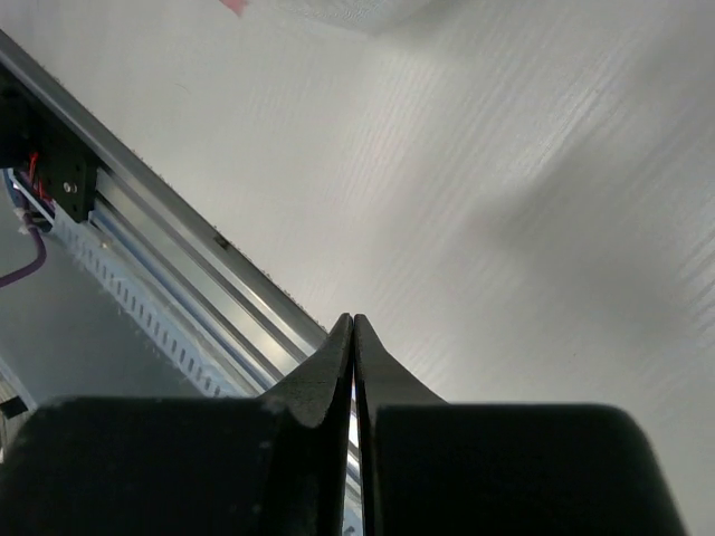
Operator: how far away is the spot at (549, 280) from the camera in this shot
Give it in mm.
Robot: 181 millimeters
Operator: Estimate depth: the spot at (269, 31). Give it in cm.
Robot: 21.9 centimeters
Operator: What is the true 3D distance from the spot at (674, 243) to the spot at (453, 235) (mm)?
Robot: 83 millimeters
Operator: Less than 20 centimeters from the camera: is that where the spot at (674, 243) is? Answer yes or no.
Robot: yes
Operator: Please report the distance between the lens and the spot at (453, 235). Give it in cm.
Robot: 19.9 centimeters
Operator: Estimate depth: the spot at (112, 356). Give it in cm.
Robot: 43.6 centimeters
